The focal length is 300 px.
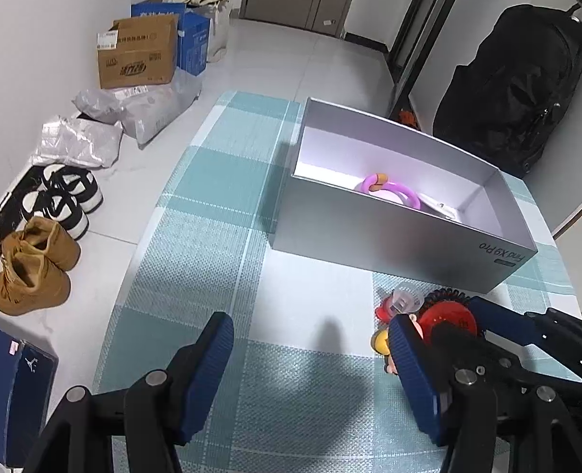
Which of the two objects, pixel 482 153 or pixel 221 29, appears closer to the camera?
pixel 482 153

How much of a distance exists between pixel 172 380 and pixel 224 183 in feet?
0.544

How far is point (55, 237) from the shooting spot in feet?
1.618

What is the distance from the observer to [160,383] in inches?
2.72

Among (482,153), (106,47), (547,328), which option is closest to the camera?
(547,328)

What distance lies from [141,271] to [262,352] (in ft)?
0.281

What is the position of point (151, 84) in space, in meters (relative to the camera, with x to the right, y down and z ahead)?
(-0.477, -0.515, 0.827)

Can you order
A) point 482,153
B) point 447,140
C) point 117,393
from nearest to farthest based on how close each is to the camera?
point 117,393 → point 482,153 → point 447,140

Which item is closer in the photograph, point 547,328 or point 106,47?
point 547,328

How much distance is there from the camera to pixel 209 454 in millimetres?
110

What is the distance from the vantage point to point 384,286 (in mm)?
190

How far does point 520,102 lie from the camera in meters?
0.360

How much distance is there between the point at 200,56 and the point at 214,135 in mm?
1137

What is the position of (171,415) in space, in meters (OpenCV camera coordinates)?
(-0.032, 0.046, 0.061)

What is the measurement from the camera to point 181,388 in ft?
0.226

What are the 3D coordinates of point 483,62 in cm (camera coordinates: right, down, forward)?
(38.7, -36.5, 43.2)

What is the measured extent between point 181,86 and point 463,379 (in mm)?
1100

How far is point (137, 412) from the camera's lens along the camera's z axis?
0.187ft

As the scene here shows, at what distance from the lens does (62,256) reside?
517 millimetres

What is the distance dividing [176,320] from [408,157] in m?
0.210

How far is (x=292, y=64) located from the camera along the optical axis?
4.631 feet

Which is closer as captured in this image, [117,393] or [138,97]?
[117,393]

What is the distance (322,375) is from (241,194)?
0.443ft
